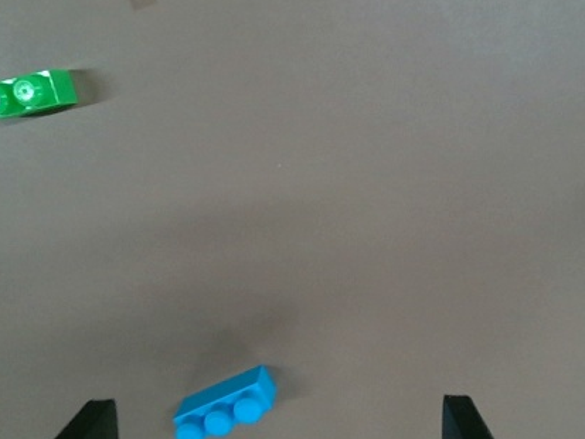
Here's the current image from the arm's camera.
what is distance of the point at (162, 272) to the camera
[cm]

55.6

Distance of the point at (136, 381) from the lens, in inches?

23.1

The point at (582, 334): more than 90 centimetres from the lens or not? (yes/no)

no

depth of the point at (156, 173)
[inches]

20.9

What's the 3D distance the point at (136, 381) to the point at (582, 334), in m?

0.460

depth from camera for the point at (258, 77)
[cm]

50.3

